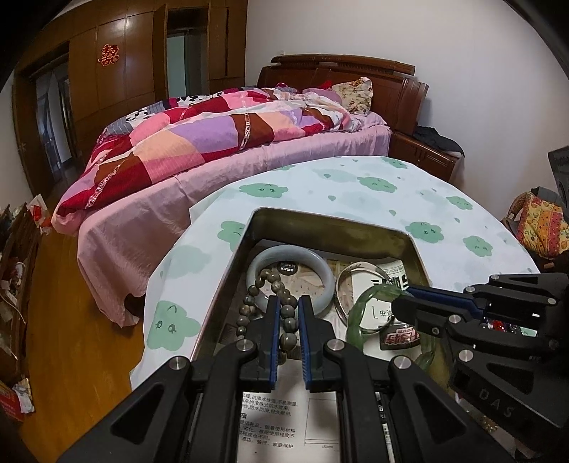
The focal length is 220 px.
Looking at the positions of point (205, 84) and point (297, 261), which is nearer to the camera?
point (297, 261)

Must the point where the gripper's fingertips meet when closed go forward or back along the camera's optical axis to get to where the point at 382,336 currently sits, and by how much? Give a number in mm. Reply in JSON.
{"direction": "forward", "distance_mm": 21}

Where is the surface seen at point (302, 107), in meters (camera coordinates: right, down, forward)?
(0.093, -0.835, 1.130)

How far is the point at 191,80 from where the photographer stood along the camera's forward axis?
2.514 m

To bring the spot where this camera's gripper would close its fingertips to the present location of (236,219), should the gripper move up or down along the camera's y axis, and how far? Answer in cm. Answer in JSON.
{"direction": "up", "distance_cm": 6.4}

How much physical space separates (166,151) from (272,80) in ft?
7.254

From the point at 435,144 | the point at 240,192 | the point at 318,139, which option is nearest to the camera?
the point at 240,192

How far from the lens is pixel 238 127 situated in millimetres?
773

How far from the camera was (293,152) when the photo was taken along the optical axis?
900 millimetres

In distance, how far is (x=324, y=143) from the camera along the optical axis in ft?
3.302

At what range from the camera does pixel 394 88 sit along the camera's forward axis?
122.8 cm

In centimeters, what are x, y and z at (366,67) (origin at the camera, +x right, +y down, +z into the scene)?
(69.2, -155.2, 133.8)

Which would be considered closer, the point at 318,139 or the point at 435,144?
the point at 318,139

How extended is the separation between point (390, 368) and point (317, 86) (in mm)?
2279

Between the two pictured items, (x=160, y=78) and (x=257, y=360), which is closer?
(x=257, y=360)

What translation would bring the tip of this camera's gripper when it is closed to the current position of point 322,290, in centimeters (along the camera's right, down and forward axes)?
(3.0, 0.4, 5.2)

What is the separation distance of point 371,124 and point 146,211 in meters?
1.501

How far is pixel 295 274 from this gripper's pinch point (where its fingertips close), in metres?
0.066

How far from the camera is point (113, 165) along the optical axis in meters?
0.552

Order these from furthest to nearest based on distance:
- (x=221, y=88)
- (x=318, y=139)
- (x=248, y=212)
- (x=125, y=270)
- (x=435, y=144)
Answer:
(x=221, y=88) > (x=435, y=144) > (x=318, y=139) > (x=125, y=270) > (x=248, y=212)

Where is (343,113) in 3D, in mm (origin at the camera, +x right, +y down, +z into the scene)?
(347, -809, 1132)

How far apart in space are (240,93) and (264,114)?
1.160 ft

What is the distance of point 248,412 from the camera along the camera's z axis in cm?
10.3

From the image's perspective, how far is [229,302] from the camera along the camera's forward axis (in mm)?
156

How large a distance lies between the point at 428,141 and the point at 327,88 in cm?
95.7

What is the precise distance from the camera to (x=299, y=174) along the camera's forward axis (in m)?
0.337

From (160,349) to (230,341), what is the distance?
58 millimetres
